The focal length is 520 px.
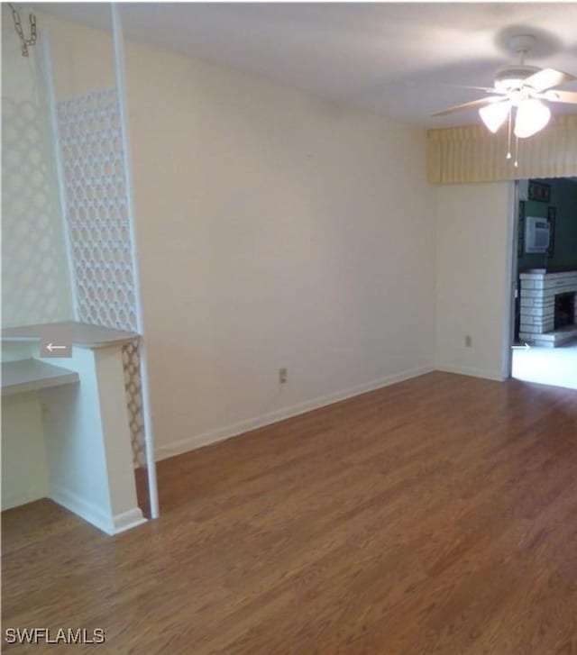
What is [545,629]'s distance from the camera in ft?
5.89

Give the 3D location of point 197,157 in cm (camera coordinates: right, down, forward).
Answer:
(-57, -107, 328)

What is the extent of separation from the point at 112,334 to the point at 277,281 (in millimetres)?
1616

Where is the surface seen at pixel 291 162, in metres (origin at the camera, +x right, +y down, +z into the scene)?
(0.02, -1.22, 3.84)

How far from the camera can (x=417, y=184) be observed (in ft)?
16.5

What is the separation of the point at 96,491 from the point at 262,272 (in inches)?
73.1

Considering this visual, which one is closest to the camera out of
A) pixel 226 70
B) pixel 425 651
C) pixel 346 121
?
pixel 425 651

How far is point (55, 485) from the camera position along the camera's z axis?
2.81m

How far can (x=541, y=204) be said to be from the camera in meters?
7.25

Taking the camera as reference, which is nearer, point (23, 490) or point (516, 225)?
point (23, 490)

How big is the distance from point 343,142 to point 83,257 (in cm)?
239

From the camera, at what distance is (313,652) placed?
171 cm

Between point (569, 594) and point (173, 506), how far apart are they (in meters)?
1.81

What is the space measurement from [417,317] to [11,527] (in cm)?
395

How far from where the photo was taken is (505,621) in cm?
183

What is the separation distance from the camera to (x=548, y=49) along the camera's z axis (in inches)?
114

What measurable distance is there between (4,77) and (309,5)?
59.1 inches

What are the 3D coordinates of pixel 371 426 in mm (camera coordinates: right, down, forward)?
(613, 728, 3818)

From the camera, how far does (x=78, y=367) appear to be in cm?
244

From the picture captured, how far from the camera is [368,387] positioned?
15.6ft

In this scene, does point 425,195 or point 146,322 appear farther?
point 425,195

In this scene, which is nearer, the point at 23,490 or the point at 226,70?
the point at 23,490

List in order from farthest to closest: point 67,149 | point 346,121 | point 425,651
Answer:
point 346,121
point 67,149
point 425,651
